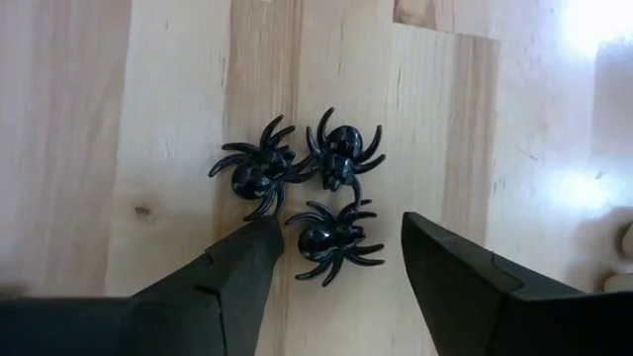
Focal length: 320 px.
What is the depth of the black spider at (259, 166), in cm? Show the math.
Actual size ≈ 2.2 cm
Edges: (247, 143), (282, 207)
Size in the image = √((282 - 247)² + (207 - 143)²) = 73 px
Distance from the camera = focal length × actual size / size in the image = 320 × 2.2 / 73 = 9.6 cm
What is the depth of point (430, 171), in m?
0.11
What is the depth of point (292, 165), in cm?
10.1
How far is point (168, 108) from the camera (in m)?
0.09
